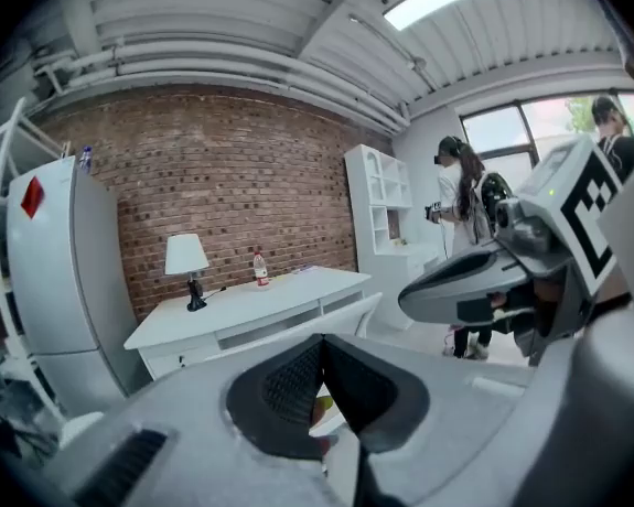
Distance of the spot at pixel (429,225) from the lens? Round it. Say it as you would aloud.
two hundred twelve centimetres
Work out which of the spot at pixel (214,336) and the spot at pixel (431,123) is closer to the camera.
the spot at pixel (214,336)
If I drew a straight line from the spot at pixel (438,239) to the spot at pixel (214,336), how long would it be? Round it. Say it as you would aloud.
two hundred sixty-five centimetres
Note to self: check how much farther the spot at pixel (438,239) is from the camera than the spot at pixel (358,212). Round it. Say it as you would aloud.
thirty-one centimetres
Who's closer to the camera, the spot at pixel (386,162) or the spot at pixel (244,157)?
the spot at pixel (244,157)
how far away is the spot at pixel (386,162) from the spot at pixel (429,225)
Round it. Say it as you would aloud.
one hundred eleven centimetres
